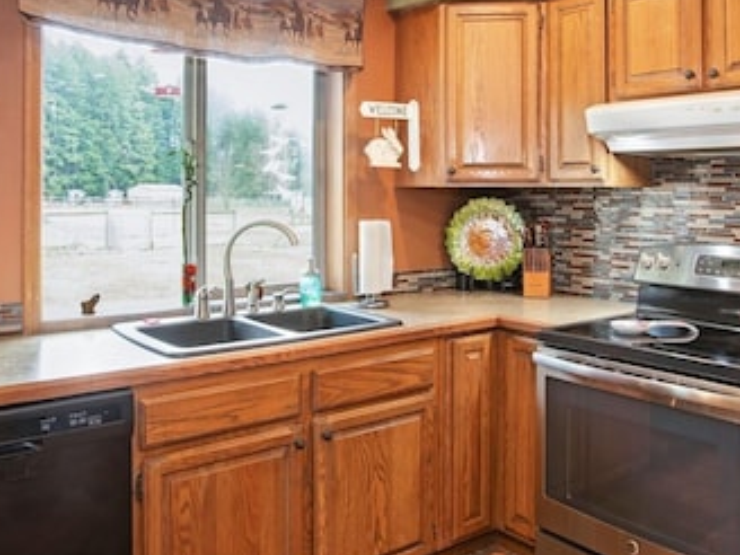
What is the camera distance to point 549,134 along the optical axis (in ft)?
9.48

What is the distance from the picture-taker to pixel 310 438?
2.34 m

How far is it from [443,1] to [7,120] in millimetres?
1690

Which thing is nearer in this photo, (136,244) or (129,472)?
(129,472)

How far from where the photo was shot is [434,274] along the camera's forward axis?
11.2 feet

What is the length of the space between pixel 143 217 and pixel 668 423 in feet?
6.13

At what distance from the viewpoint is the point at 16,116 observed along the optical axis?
233cm

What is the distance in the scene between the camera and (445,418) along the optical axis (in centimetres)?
268

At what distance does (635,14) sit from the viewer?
101 inches

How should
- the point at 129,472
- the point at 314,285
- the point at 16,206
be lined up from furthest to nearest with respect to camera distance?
the point at 314,285 > the point at 16,206 > the point at 129,472

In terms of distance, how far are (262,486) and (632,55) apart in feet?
6.32

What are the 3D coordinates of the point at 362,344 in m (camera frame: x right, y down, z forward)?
(-0.02, 0.21, 2.41)

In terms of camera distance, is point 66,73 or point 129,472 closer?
point 129,472

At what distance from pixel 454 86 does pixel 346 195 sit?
2.10 ft

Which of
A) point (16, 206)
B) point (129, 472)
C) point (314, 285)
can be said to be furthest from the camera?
point (314, 285)

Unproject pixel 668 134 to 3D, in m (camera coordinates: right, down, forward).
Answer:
(1.02, -0.49, 2.44)

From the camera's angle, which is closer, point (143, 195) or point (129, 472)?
point (129, 472)

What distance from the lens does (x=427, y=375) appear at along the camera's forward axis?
2614mm

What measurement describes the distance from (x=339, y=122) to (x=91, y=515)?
1.79m

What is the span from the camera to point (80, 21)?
2.35 meters

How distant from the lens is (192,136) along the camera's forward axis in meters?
2.75

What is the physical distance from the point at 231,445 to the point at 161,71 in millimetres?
1376

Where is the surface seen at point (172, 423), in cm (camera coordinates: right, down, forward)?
(-53, 38, 206)
